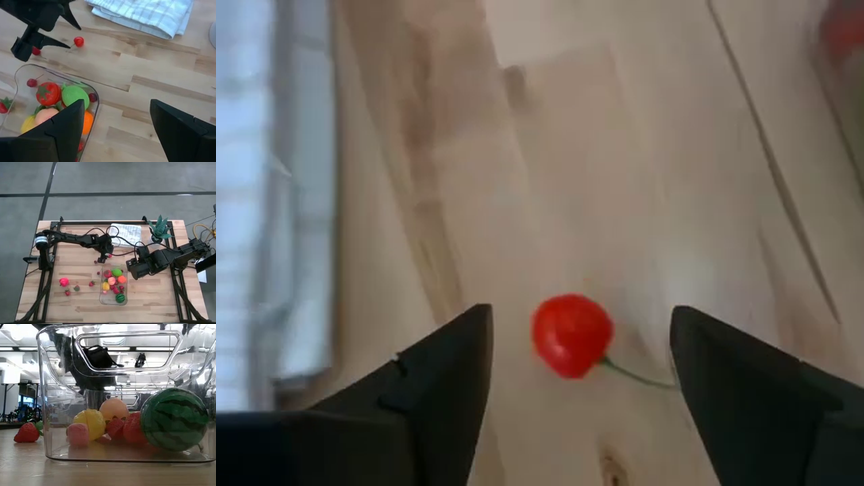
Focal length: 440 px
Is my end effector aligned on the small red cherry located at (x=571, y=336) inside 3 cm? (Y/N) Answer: Y
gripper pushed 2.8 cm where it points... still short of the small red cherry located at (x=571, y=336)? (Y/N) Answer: N
